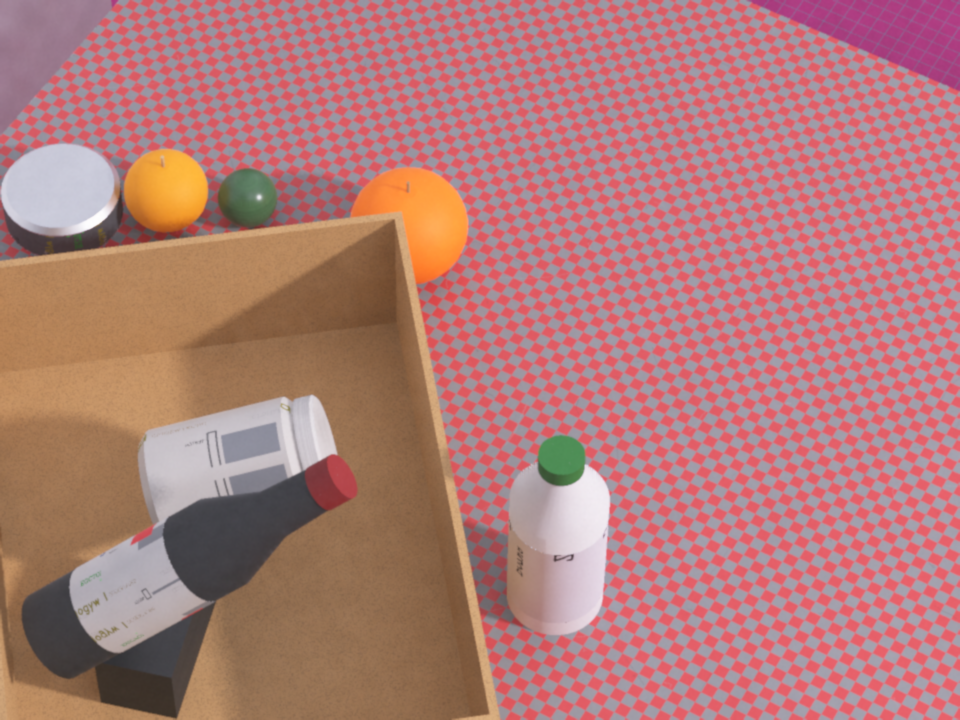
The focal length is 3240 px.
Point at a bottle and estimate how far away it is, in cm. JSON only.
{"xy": [557, 540], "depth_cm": 204.4}
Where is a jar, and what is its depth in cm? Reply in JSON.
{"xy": [231, 452], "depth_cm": 205.8}
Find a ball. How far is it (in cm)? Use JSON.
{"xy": [247, 197], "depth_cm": 230.3}
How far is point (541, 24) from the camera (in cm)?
245.4
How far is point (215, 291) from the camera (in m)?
2.22
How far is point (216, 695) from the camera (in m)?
2.10
